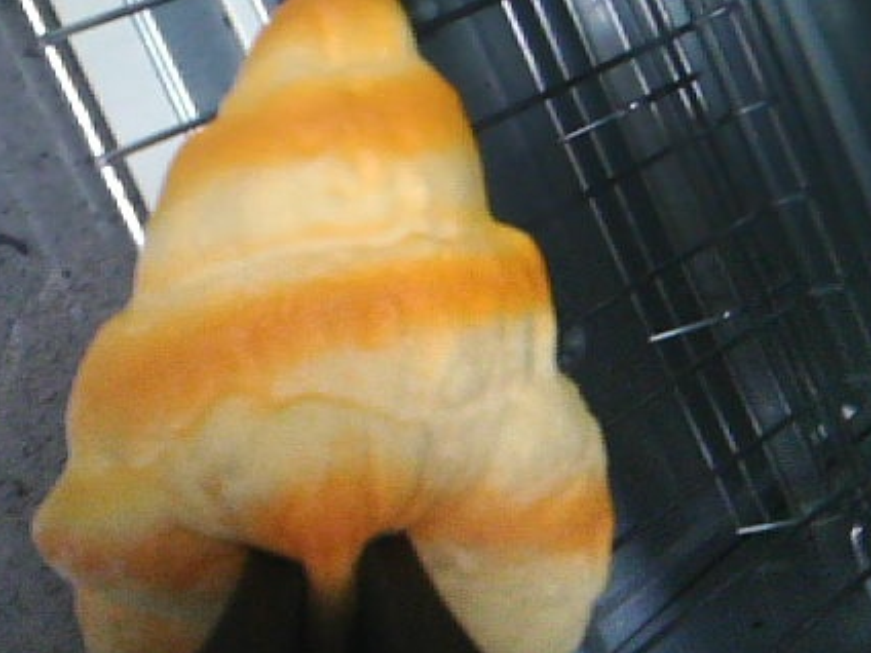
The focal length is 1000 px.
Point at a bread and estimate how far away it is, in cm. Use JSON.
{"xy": [323, 374], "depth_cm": 11.1}
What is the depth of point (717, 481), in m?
0.305
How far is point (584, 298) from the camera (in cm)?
29.4
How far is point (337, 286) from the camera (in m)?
0.115
